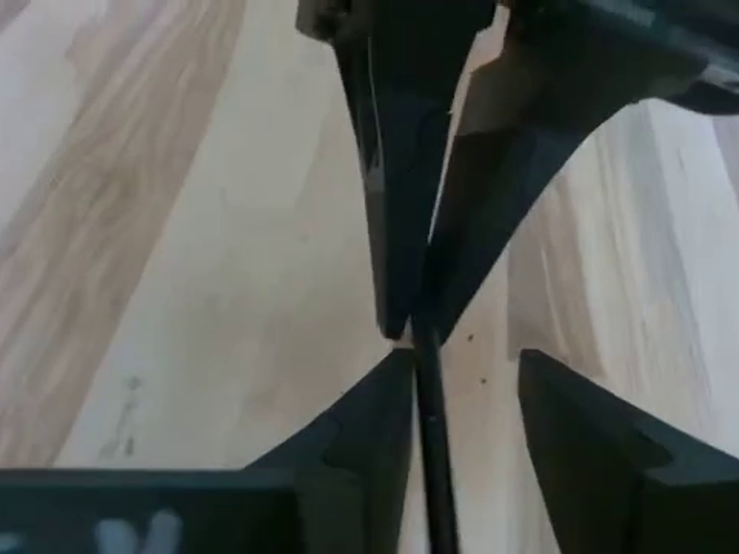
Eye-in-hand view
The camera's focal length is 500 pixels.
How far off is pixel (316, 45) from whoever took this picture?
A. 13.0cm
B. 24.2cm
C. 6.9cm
B.
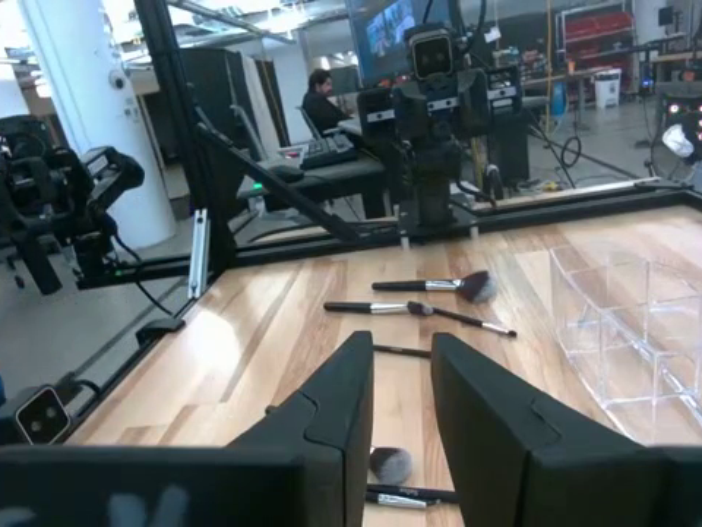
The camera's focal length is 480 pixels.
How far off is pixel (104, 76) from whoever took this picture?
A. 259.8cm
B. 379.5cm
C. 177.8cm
B.
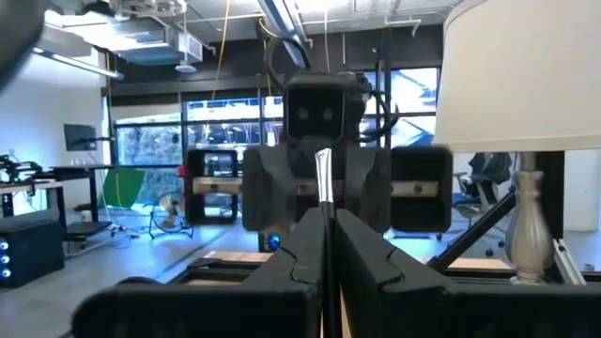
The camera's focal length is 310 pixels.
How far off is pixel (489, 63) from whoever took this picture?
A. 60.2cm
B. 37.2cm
B.
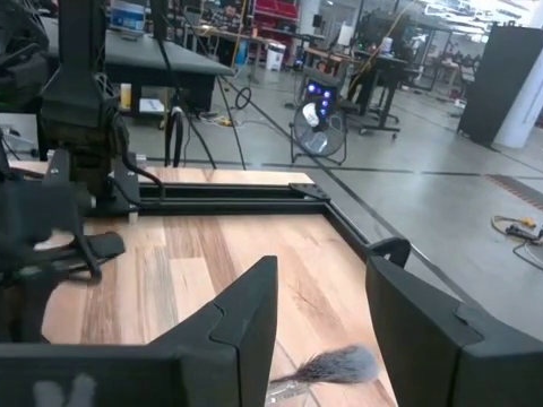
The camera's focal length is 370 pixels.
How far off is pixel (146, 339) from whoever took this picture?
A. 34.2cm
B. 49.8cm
A.
